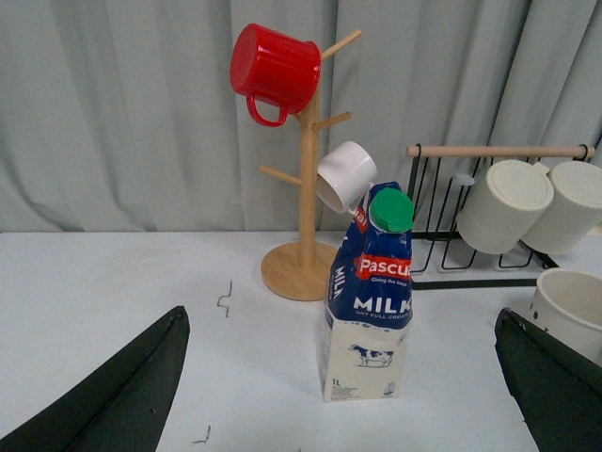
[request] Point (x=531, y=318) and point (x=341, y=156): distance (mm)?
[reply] approx. 277 mm
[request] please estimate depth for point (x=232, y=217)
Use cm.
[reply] approx. 60.7 cm
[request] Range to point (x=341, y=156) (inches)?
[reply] approx. 18.4 in
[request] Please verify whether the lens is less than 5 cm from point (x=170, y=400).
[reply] nope
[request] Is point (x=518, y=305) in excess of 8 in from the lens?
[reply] yep
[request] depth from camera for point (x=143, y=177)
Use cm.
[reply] approx. 54.3 cm
